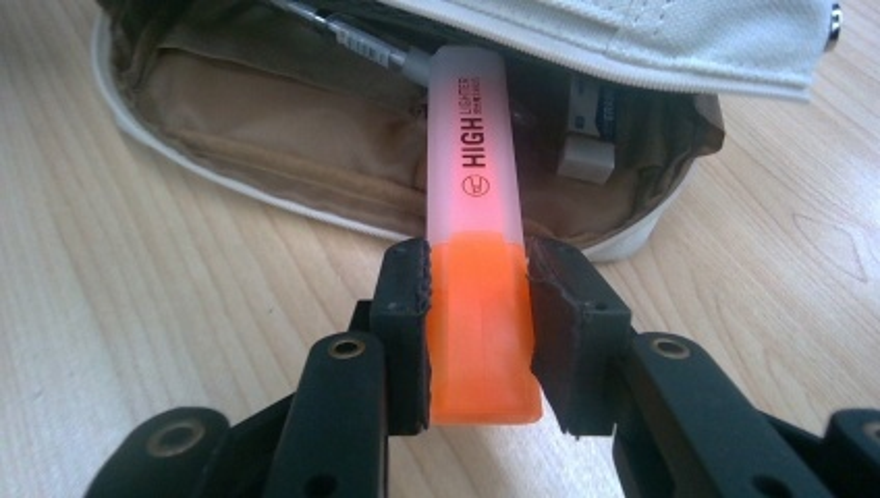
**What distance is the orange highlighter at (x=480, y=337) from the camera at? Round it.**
Close to 8 cm.

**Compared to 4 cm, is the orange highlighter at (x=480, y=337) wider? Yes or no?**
No.

